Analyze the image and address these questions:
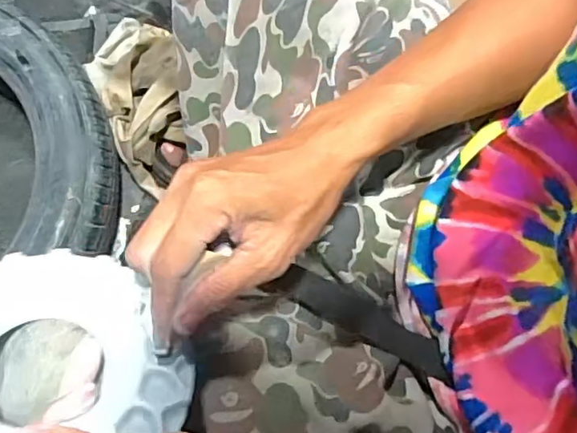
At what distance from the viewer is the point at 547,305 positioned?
359mm

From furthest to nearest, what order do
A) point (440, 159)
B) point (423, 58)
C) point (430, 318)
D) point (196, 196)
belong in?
point (440, 159) > point (430, 318) > point (423, 58) > point (196, 196)

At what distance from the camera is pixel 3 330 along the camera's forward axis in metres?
0.33

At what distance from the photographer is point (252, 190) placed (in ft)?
1.01

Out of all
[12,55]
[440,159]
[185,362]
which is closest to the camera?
[185,362]

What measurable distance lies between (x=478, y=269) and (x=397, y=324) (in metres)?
0.07

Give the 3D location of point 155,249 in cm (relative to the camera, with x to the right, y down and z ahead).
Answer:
(-7.6, 1.8, 31.0)

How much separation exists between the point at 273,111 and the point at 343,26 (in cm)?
8.3

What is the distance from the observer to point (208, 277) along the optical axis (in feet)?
1.04

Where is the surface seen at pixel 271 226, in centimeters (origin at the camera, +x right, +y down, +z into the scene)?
(-1.1, 0.4, 31.9)

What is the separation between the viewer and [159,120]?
0.69m

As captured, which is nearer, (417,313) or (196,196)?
(196,196)

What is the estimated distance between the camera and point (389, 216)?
1.546ft

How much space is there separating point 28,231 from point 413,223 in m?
0.41

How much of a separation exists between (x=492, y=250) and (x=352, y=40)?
0.551 ft

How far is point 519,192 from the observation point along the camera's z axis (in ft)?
1.19

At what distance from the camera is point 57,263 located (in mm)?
365

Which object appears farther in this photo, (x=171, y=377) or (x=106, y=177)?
(x=106, y=177)

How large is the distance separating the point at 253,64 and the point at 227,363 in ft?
0.69

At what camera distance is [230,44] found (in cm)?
39.3

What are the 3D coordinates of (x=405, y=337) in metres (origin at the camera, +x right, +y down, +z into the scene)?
(0.076, 0.080, 0.414)

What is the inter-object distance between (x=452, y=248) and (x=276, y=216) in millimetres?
137

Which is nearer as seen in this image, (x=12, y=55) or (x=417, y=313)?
(x=417, y=313)
